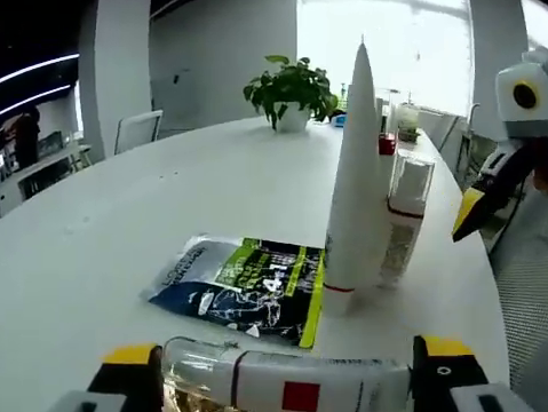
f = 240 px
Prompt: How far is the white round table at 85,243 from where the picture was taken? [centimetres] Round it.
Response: The depth is 27 centimetres.

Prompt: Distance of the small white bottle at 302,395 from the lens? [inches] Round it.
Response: Approximately 3 inches.

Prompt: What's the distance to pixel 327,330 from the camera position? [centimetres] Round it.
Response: I'd say 16 centimetres.

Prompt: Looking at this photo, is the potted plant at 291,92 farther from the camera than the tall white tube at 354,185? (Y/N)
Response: Y

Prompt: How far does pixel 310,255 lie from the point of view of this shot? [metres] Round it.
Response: Somewhere near 0.24 metres.

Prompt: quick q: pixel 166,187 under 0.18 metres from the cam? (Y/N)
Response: N

